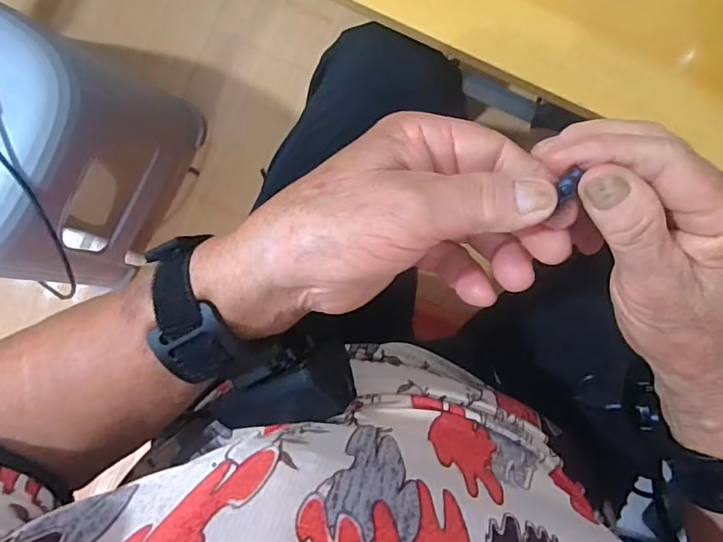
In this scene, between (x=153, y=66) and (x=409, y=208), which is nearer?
(x=409, y=208)

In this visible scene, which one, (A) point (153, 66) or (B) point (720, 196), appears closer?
(B) point (720, 196)

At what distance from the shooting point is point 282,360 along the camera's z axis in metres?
0.24

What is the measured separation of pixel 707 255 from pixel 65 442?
275 millimetres

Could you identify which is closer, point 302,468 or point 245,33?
point 302,468

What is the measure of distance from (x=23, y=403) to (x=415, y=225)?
0.18 metres

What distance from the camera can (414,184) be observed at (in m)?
0.18

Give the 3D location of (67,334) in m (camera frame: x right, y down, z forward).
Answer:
(-0.125, 0.027, 0.230)

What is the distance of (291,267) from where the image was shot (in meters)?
0.19

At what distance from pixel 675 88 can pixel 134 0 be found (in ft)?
2.43

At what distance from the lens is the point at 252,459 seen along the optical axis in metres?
0.20

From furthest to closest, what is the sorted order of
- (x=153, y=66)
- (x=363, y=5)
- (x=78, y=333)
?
(x=153, y=66)
(x=363, y=5)
(x=78, y=333)

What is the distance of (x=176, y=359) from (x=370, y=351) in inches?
5.35

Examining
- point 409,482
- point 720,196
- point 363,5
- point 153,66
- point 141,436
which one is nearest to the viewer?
point 720,196

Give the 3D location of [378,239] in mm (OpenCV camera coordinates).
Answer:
(6, -12, 182)

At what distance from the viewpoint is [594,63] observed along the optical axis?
312mm

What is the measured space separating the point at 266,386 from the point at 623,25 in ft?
0.99

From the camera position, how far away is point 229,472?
0.19 metres

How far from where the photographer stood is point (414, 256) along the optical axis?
18.9 centimetres

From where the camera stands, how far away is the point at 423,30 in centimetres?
31.1

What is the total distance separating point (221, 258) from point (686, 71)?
305mm

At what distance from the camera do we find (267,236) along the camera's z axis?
0.627ft

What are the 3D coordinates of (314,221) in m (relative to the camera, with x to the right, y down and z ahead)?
(-0.016, -0.018, 0.185)
